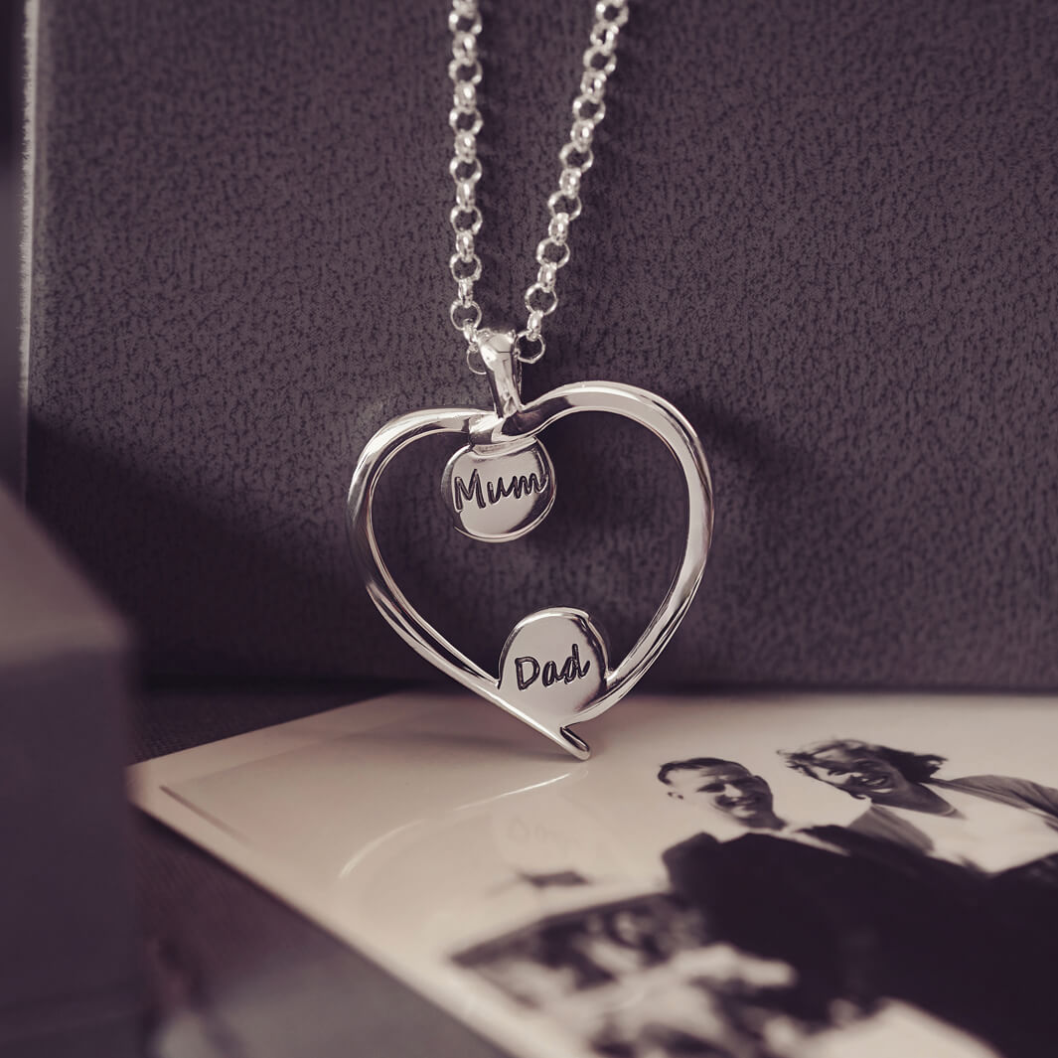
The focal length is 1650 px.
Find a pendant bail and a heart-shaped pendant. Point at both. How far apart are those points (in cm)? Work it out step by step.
Pendant bail: at (502, 370), depth ≈ 11.4 cm
Heart-shaped pendant: at (507, 512), depth ≈ 11.5 cm
Difference across the image ≈ 1.0 cm
Depth difference = 11.5 − 11.4 = 0.1 cm
Total distance = √(difference across the image² + depth difference²) = √(1.0² + 0.1²) = 1.0 cm
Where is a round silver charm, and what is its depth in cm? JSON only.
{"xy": [499, 490], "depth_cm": 11.5}
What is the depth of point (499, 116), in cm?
11.7
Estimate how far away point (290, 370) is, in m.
0.118
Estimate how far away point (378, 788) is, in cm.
10.9
